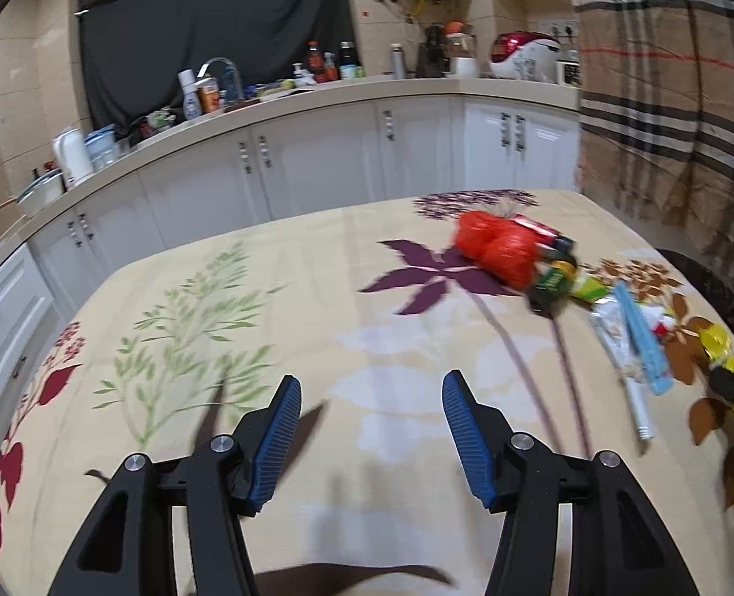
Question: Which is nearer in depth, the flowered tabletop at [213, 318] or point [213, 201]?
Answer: Pretty sure it's the flowered tabletop at [213, 318].

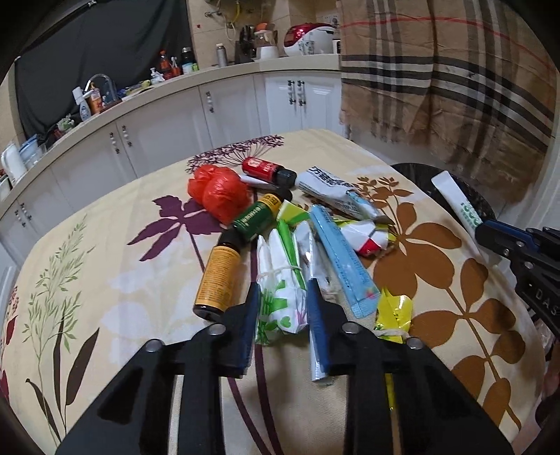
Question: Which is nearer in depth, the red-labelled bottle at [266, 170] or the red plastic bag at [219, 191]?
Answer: Pretty sure it's the red plastic bag.

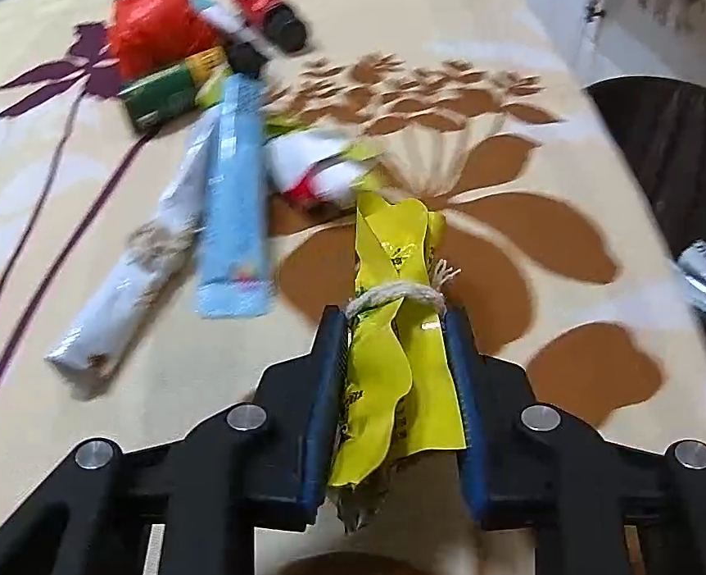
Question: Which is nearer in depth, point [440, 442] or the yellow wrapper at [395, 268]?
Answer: Pretty sure it's point [440, 442].

